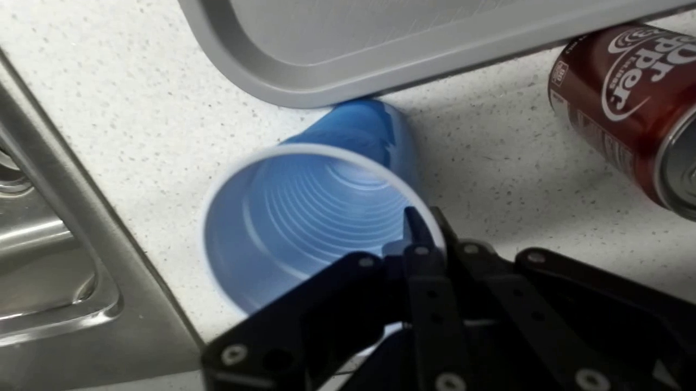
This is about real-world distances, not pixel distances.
Q: Between the spot at x=553, y=341 and the spot at x=268, y=171, how far is it? Round it. Tell me briefly.
A: Somewhere around 5 inches.
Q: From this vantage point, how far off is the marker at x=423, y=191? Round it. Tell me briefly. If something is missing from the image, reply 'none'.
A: none
Q: At which pixel can you see a blue plastic cup, and how far away, in inches? If something is missing from the image, reply 'none'.
A: x=309, y=216, 8 inches
